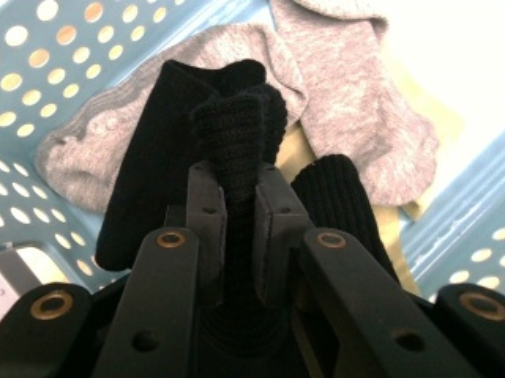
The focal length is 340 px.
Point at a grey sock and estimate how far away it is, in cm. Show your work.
Location: (360, 122)
Opposite edges: (300, 118), (391, 79)
Apparent size = √((391 - 300)² + (118 - 79)²) = 99 px
Real size ≈ 4.7 cm
Depth = focal length × real size / apparent size = 340 × 4.7 / 99 = 16.1 cm
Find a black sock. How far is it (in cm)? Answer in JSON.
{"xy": [327, 186], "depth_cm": 14.3}
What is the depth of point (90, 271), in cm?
14.8
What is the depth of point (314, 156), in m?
0.181
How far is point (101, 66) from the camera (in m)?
0.176
